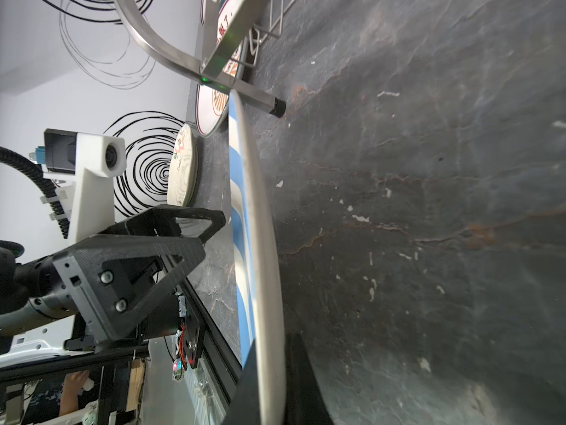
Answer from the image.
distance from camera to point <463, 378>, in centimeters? Roughly 10.6 cm from the viewpoint.
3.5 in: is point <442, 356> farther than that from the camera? Yes
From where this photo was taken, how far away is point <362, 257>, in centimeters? I'd say 15.2 cm.
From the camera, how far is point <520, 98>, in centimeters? Roughly 10.0 cm from the viewpoint.
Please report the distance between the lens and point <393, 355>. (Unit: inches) 5.2 in.
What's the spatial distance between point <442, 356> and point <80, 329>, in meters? Just about 0.409 m.
